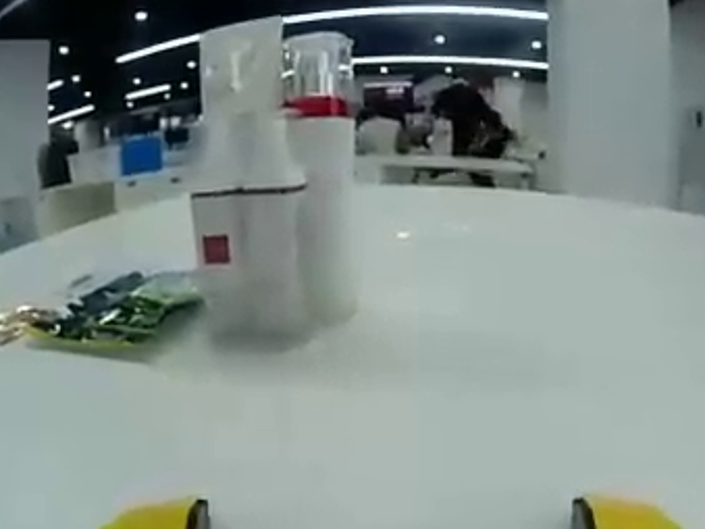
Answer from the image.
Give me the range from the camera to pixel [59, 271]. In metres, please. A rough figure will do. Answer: 0.43 metres.
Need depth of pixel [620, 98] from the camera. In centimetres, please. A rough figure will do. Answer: 217 centimetres.
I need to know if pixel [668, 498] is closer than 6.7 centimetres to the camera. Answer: No.
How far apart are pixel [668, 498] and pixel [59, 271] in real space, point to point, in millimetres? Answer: 562 millimetres.
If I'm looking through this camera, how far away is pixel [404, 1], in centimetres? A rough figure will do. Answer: 398 centimetres.
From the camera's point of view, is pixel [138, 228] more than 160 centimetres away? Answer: No.
